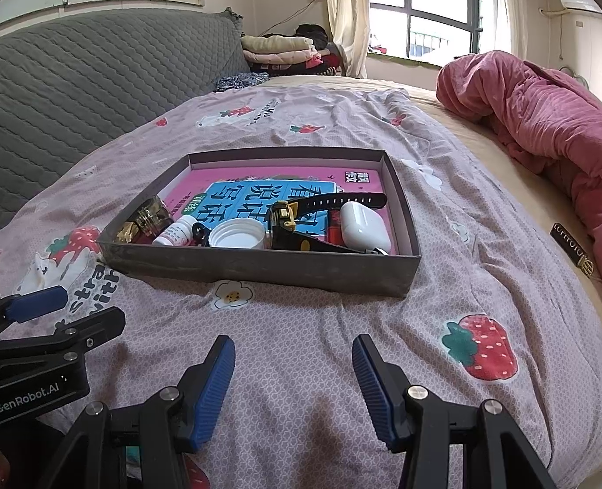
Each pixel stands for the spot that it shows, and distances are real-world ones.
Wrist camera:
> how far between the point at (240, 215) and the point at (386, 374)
Around 23.3 cm.
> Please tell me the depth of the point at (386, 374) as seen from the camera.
Around 8.5 cm.
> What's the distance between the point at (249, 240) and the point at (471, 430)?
Around 21.2 cm.
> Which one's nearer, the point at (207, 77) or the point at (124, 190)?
The point at (124, 190).
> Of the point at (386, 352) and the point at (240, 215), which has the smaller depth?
The point at (386, 352).
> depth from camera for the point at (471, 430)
Around 5.6 cm.
